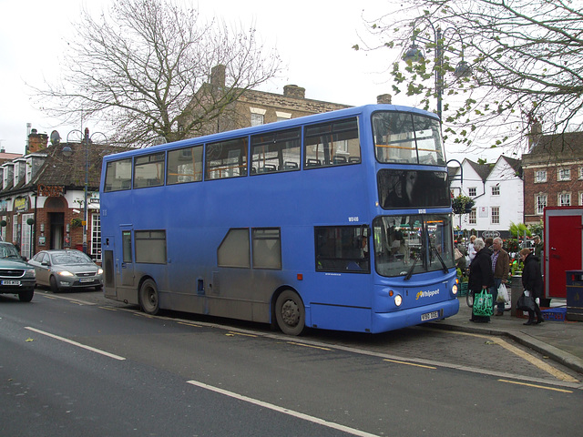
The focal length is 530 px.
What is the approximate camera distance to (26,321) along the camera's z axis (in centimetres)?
1243

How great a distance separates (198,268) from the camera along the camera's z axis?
12.6 meters

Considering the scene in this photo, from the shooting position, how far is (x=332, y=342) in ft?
33.0

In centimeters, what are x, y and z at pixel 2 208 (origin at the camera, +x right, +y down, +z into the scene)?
(-2416, -88, 4397)

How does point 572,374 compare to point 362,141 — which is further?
point 362,141

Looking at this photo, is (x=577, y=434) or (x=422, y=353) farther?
(x=422, y=353)

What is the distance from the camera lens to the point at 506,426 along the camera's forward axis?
5.26 meters

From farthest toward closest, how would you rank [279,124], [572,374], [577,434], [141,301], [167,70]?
[167,70] > [141,301] > [279,124] > [572,374] > [577,434]

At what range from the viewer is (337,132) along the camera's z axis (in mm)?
9797

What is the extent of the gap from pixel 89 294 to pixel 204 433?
16638 mm

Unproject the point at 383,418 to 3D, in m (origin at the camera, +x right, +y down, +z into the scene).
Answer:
(0.96, 2.10, 5.52)

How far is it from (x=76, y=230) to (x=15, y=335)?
86.3 ft

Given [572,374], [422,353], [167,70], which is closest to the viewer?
[572,374]

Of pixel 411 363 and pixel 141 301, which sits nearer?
pixel 411 363

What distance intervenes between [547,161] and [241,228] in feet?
21.9

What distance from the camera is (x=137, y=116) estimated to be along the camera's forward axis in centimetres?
2148

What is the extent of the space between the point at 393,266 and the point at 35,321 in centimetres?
859

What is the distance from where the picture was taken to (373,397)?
6332 millimetres

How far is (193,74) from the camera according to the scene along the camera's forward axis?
22.0m

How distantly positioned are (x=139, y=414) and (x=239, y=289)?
599 centimetres

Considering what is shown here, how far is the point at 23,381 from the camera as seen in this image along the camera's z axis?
7031 mm

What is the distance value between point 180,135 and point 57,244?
21.9 meters

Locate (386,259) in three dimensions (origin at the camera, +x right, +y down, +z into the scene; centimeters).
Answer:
(169, 74, 935)
